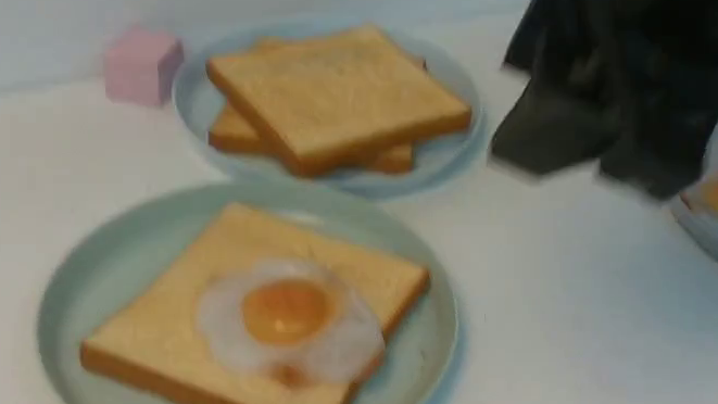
3D distance between the pink block seen at (x=142, y=63) and the pale blue plate seen at (x=198, y=105) (cm): 4.1
width across the pink block (cm): 4.4
camera depth of the pink block (cm): 59.6
